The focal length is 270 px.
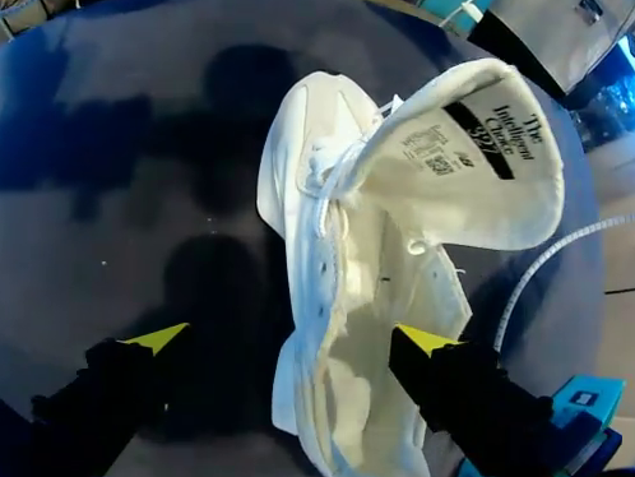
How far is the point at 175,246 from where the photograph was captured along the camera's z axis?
0.596 ft

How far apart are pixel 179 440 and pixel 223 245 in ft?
0.570

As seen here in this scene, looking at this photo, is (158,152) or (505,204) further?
(158,152)

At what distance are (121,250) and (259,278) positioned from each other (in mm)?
113

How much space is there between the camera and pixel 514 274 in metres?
0.262

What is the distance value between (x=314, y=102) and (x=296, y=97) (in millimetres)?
14

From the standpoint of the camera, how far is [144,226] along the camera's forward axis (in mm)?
177

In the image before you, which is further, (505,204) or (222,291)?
(222,291)

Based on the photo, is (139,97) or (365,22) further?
(365,22)

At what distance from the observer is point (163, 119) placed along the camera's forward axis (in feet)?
0.630

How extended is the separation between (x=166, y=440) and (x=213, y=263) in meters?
0.164

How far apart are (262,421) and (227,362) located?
0.058 metres

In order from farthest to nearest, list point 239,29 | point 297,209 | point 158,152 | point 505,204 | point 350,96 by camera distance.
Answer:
1. point 239,29
2. point 158,152
3. point 350,96
4. point 297,209
5. point 505,204

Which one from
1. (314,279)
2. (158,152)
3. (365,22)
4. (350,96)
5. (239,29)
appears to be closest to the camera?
(314,279)

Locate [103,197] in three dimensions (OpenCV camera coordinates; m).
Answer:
(-0.176, -0.033, 0.170)

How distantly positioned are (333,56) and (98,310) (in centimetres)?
33.4

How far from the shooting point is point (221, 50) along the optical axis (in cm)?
21.6

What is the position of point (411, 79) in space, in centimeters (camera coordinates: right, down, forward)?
(11.6, -18.7, 26.9)

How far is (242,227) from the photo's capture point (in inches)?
7.74

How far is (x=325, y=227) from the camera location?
4.16 inches

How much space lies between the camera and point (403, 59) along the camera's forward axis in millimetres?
274

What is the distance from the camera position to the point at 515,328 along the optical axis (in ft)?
0.828

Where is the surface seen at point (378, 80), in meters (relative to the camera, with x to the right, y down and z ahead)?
(0.070, -0.170, 0.254)
